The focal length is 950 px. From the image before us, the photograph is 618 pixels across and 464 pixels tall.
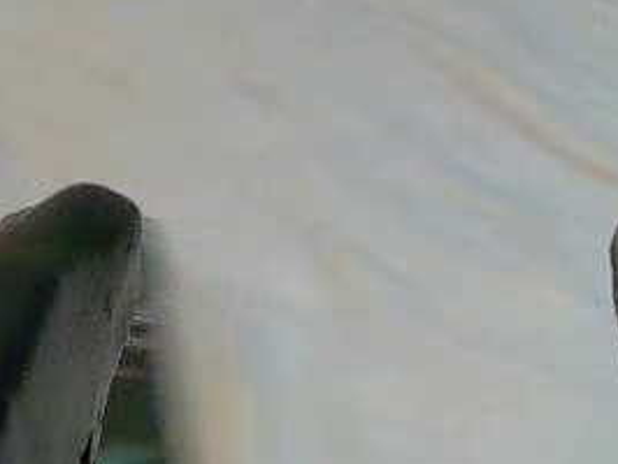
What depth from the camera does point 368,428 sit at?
1.079ft

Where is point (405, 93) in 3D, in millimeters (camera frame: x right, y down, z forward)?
(55, -79, 534)

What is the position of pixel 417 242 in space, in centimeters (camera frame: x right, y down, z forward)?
(4.7, 0.4, 41.7)

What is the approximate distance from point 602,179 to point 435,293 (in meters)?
0.122

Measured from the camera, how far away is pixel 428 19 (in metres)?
0.624

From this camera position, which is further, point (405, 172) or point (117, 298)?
point (405, 172)

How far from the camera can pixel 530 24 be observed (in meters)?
0.609

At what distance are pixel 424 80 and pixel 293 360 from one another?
0.246 meters

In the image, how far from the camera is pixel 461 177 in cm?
46.0

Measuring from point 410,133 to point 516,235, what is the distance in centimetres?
10.2

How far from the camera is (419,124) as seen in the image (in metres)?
0.505

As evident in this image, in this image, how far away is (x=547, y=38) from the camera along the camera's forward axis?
590 mm

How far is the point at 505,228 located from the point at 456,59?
0.583 ft

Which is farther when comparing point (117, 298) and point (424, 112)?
point (424, 112)

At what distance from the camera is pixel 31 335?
71 millimetres

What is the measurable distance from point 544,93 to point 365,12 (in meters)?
0.161

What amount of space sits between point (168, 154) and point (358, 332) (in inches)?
6.60

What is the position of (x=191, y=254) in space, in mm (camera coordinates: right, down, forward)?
(-50, 9, 408)

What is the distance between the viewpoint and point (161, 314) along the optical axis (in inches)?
14.73

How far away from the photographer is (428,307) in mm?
381
